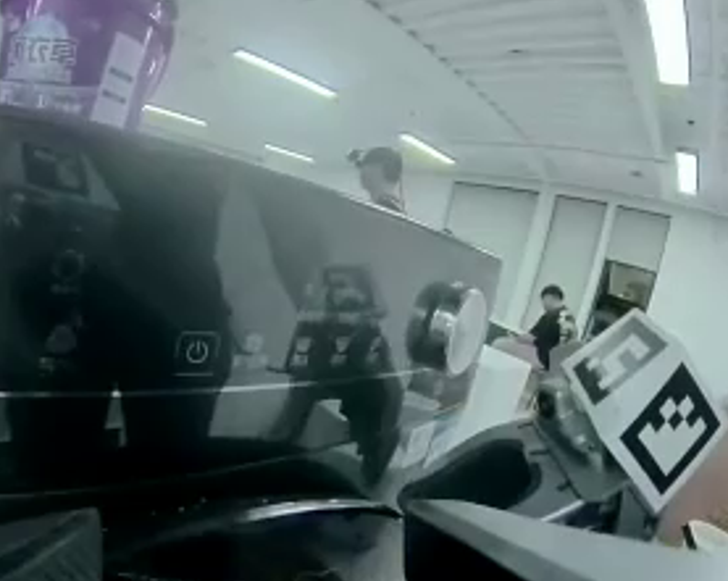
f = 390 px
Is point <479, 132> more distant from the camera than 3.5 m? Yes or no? Yes.
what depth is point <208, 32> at 3.17 m.
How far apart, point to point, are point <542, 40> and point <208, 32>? 2.79 m.
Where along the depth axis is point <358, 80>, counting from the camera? 3.93 m.
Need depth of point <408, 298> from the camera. 0.25 m.
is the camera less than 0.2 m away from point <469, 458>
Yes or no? No.
